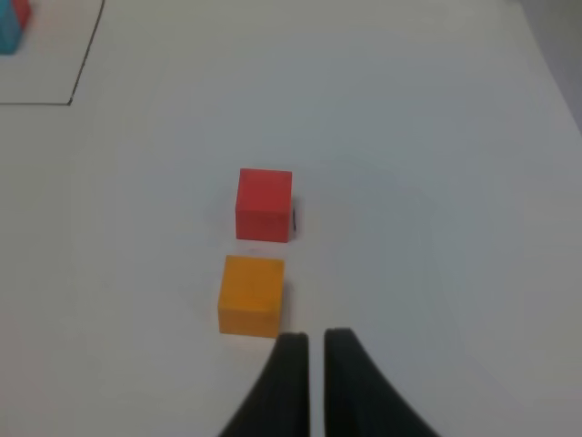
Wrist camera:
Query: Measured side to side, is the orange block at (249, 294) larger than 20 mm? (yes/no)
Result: yes
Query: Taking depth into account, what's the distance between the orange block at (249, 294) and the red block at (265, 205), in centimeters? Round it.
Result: 7 cm
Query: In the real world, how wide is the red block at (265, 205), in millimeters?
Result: 41 mm
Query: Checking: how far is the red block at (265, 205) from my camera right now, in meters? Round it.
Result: 0.40 m
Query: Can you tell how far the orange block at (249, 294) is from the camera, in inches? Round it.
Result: 14 in
